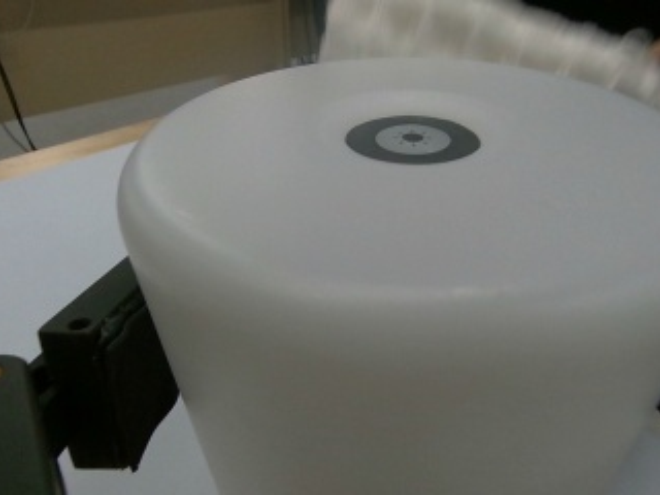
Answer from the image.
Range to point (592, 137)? Point (592, 137) sits about 6.3 cm away.
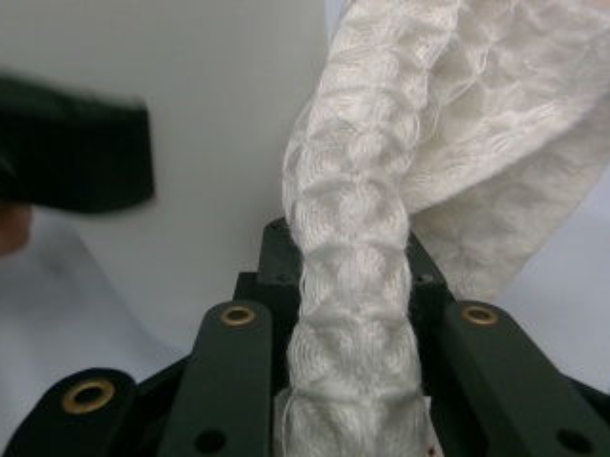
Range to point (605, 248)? Point (605, 248) sits about 17.8 cm away.
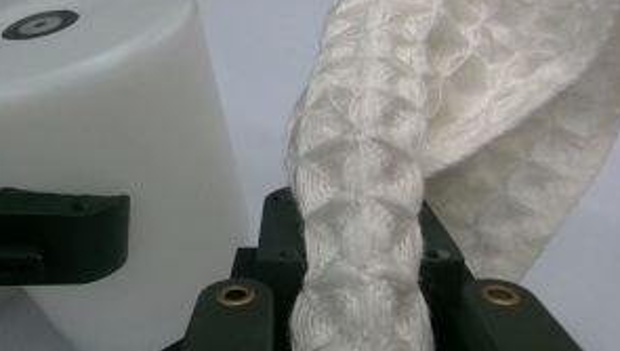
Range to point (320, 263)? Point (320, 263) sits about 7.3 cm away.
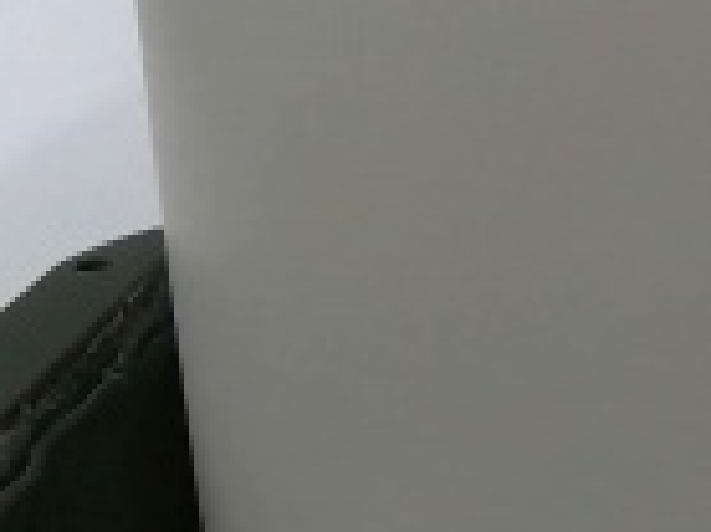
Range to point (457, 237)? Point (457, 237) sits about 5.2 cm away.
